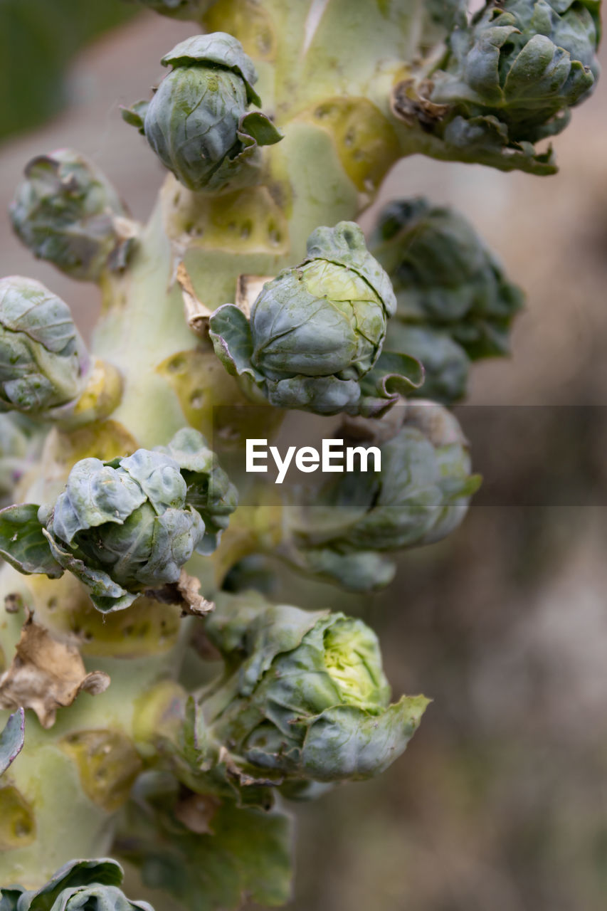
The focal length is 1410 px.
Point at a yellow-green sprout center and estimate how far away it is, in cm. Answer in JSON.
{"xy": [356, 665], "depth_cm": 29.0}
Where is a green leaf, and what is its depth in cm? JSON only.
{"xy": [360, 740], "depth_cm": 27.7}
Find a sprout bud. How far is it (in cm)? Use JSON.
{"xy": [72, 216], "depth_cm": 32.8}
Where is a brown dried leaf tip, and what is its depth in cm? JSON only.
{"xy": [192, 303], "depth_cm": 29.0}
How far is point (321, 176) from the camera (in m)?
0.304
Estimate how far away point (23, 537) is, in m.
0.273
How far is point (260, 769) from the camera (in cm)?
28.9
